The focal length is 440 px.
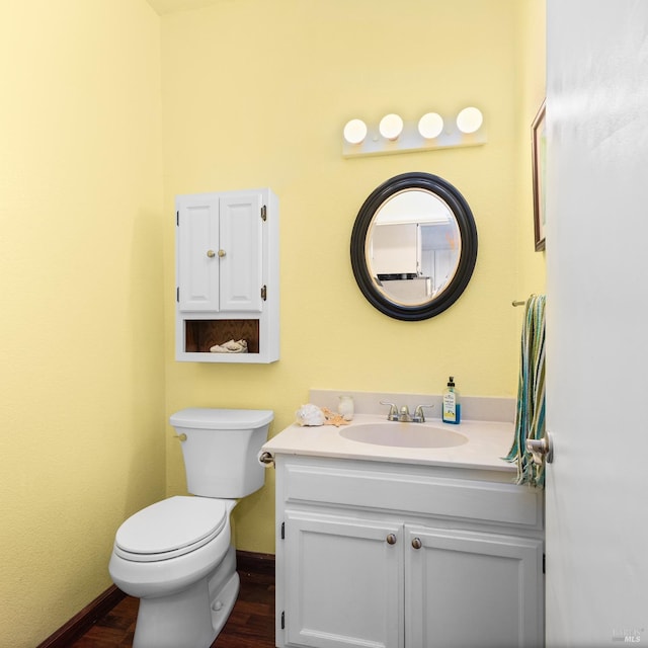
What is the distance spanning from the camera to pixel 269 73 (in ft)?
7.06

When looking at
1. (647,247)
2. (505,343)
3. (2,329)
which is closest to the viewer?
(647,247)

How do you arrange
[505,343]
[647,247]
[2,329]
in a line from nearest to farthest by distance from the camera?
[647,247] < [2,329] < [505,343]

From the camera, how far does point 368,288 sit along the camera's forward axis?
2.01 m

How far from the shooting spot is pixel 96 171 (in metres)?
1.86

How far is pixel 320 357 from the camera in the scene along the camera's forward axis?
6.86ft

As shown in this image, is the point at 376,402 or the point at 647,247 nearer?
the point at 647,247

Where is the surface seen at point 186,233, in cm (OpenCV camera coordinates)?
(-63, -42, 201)

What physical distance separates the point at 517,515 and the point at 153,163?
7.28 feet

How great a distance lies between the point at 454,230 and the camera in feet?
6.37

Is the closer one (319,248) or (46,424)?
(46,424)

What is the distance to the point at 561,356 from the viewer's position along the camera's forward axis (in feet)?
2.72

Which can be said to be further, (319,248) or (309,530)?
(319,248)

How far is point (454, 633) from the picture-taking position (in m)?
1.41

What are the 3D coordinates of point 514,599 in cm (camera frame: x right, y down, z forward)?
(59, 86, 135)

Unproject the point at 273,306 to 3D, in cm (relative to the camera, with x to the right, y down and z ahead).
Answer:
(-24, -8, 206)

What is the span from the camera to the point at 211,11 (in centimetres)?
221

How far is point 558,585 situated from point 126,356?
1838 mm

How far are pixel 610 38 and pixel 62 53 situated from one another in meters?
1.91

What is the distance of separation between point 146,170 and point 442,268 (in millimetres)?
1523

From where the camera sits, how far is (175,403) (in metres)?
2.27

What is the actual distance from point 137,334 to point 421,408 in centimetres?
137

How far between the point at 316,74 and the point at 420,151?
25.4 inches
